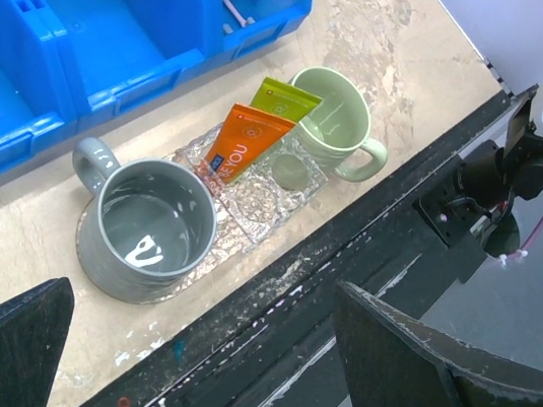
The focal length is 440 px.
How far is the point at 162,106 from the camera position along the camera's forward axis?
445 millimetres

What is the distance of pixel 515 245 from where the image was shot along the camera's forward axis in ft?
1.980

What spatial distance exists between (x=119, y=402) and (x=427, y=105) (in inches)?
21.48

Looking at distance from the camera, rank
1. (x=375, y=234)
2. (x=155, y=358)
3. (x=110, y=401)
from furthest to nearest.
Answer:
(x=375, y=234)
(x=155, y=358)
(x=110, y=401)

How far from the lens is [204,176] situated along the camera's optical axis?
354 mm

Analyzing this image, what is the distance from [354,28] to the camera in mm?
628

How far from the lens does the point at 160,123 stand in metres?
0.438

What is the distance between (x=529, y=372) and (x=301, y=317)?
36.6cm

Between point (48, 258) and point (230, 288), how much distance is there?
0.546 ft

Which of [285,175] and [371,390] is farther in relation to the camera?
[285,175]

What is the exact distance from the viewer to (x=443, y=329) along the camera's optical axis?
504 millimetres

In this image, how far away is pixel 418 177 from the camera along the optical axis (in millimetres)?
584

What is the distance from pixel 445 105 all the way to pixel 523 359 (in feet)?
1.147

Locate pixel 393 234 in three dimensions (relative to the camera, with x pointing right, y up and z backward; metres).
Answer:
(0.139, -0.037, -0.525)

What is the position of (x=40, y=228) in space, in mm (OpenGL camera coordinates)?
(-196, -21, -350)

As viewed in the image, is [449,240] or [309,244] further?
[449,240]

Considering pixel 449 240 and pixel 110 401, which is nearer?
pixel 110 401

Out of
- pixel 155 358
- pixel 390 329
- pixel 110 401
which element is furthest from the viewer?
pixel 155 358

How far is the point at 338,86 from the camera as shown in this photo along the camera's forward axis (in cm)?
45.3

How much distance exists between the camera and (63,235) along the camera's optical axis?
357mm

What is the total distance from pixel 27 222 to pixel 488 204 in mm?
521

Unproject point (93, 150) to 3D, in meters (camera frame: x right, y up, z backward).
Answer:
(-0.133, 0.039, -0.315)

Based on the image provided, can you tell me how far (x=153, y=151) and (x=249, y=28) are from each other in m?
0.165
